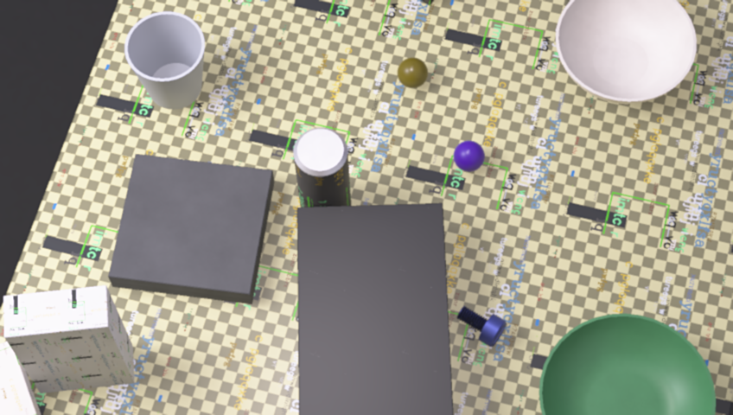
Tell me how far into the scene the can near (322, 169) sits, measured from the camera. Report lengths in centimetres. Roughly is fine. Leave out the unit.
Answer:
157
How far does the camera sit from the box near (69, 339)? Report lengths in centimetres. Roughly is fine. Leave out the unit.
Answer:
149
Is point (340, 327) less than 86cm away from where the picture was taken? Write 1 for yes and 0 for no.
Answer:
0
Please report the distance between the lens and point (227, 296). Report lengths in centimetres. Roughly is fine. Leave out the unit.
Answer:
164
Is point (59, 98) more remote from the camera than point (367, 217)? Write 1 for yes and 0 for no.
Answer:
1
the depth at the ball near (468, 156)? Report lengths in centimetres. Roughly is fine. Leave out the unit.
Answer:
169
